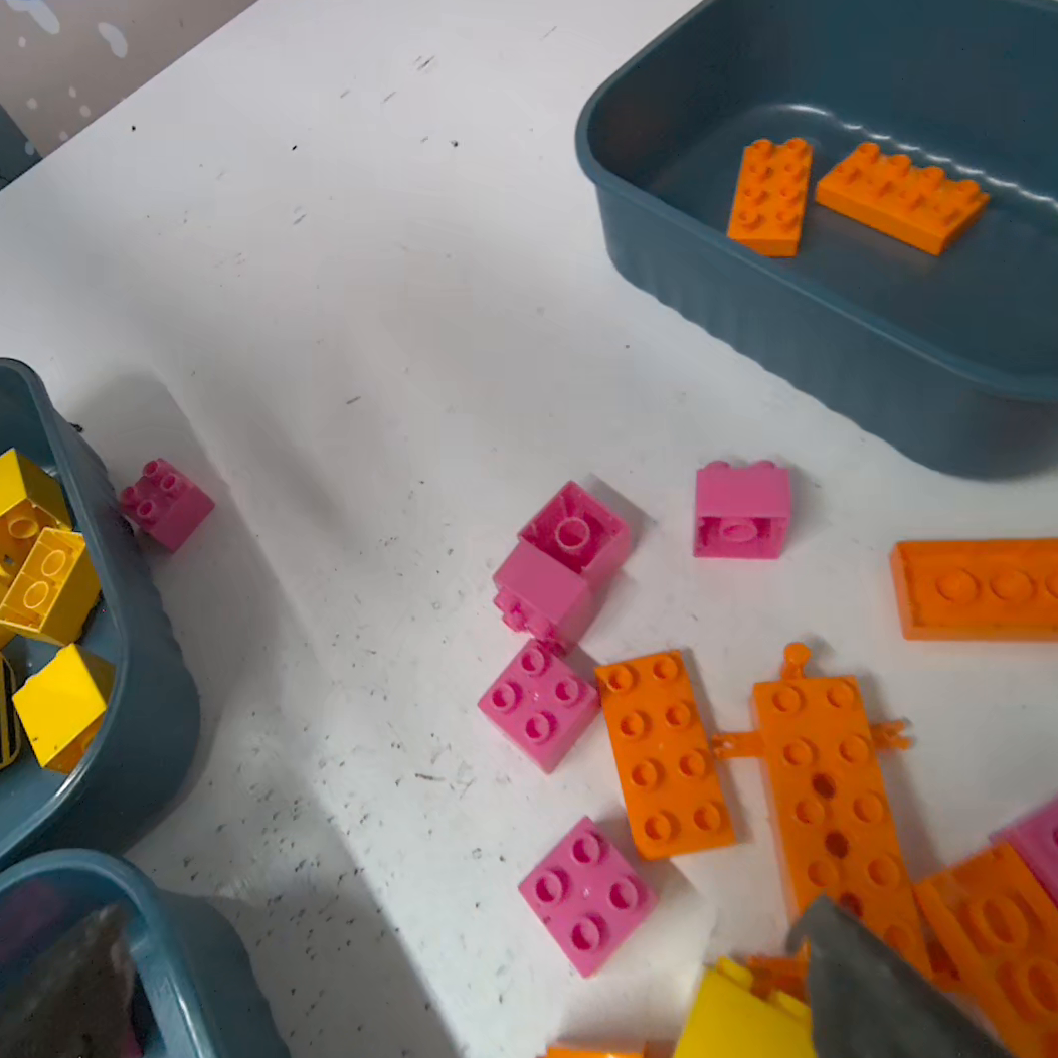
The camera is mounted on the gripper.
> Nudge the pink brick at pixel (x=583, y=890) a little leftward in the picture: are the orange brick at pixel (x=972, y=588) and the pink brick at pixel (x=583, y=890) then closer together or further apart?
further apart
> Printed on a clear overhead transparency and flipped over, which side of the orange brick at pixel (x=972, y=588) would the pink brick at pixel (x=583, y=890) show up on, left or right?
right
